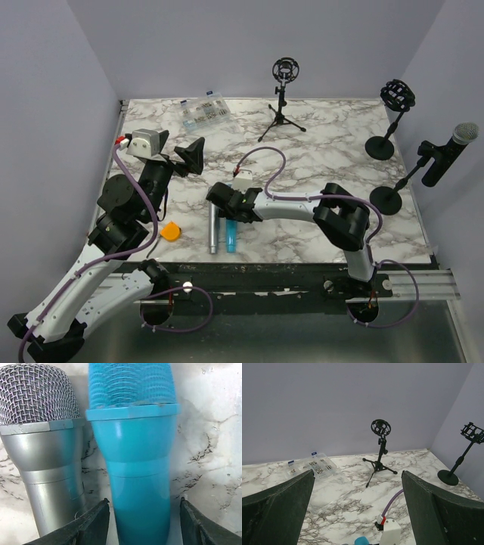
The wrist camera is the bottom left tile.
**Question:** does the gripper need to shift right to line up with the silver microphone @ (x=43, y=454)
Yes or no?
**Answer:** No

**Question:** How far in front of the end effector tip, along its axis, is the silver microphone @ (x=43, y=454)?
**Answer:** Approximately 7mm

